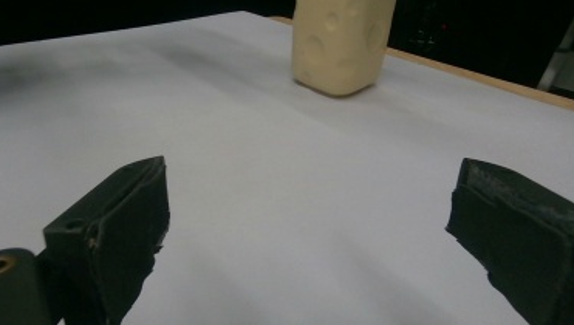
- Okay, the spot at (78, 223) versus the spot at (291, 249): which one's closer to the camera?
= spot at (78, 223)
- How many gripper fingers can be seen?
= There are two gripper fingers in view.
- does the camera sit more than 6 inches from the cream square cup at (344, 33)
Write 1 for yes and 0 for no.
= 1
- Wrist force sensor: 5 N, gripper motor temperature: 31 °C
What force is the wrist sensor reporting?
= 5 N
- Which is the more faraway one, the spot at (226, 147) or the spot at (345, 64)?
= spot at (345, 64)
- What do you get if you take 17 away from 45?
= Taking 17 away from 45 leaves 28.
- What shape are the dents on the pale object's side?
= Roundish
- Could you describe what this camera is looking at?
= Two dark gripper fingers reach in from the left and right over a white surface. A cream-colored object with round dents in its side stands near the top of the view, partly cut off. The background beyond the surface is mostly black.
